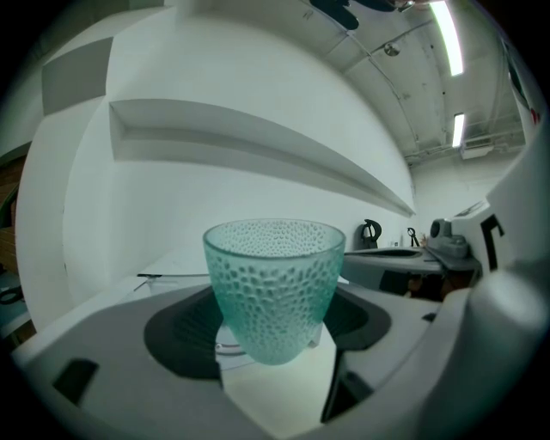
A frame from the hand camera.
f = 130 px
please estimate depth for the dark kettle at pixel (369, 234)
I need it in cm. About 95.8cm from the camera.
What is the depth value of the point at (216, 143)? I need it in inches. Estimated at 17.9in.
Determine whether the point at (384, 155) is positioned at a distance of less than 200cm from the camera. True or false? True.
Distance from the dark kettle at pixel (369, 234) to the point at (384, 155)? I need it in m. The distance is about 0.970m.
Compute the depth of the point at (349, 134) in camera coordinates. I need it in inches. Approximately 27.3in.
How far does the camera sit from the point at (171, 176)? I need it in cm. Estimated at 37.2cm.
